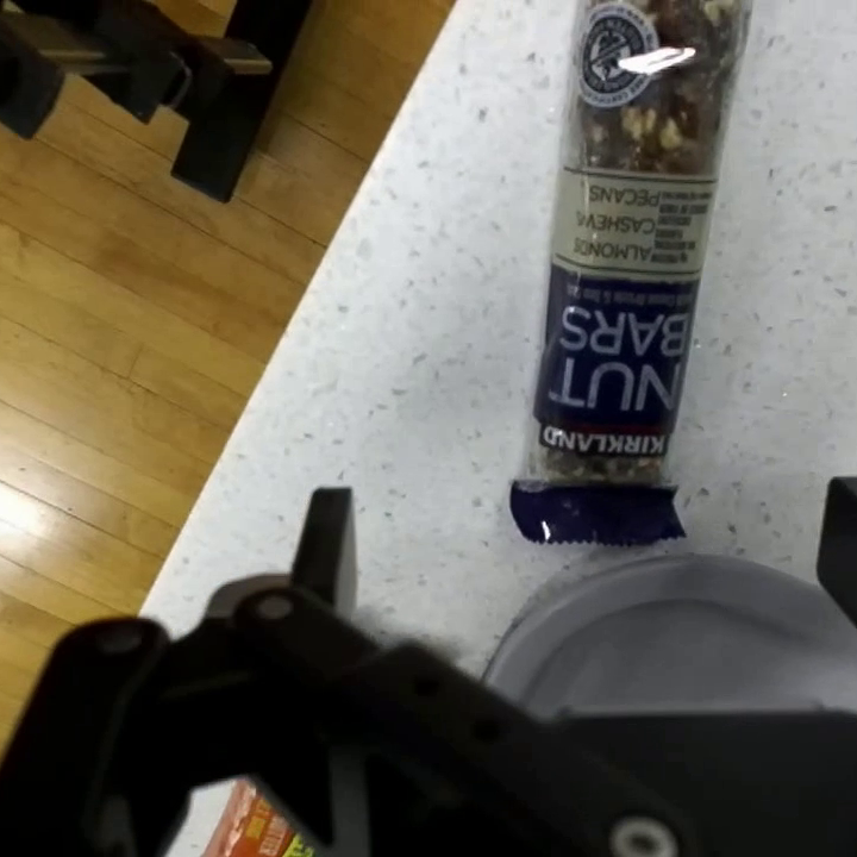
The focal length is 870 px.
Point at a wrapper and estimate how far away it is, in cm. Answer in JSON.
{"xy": [658, 45], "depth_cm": 18.1}
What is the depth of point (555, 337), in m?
0.210
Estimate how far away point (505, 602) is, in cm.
25.6
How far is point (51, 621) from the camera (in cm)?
132.1
